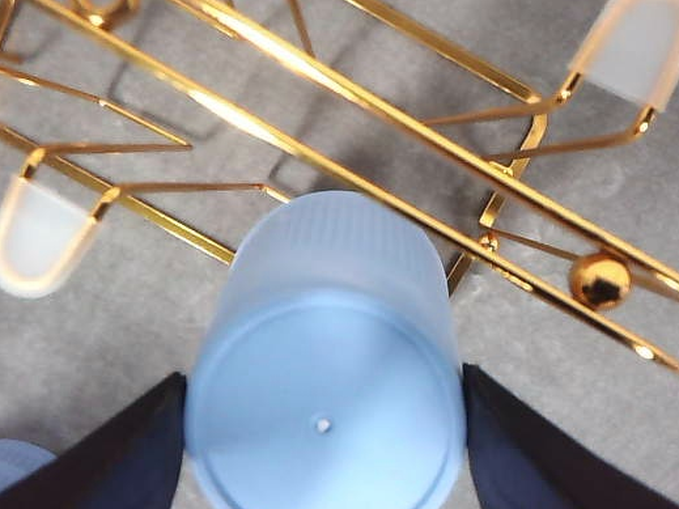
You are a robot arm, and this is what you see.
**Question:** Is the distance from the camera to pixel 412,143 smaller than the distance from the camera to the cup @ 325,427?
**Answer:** No.

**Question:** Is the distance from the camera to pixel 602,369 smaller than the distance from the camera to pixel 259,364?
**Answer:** No.

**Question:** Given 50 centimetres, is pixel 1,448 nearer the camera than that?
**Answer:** Yes.

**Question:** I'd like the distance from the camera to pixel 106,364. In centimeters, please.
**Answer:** 27.6 centimetres.

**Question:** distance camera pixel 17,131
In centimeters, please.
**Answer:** 26.0 centimetres.

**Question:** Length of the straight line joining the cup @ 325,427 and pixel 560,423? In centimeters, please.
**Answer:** 19.7 centimetres.

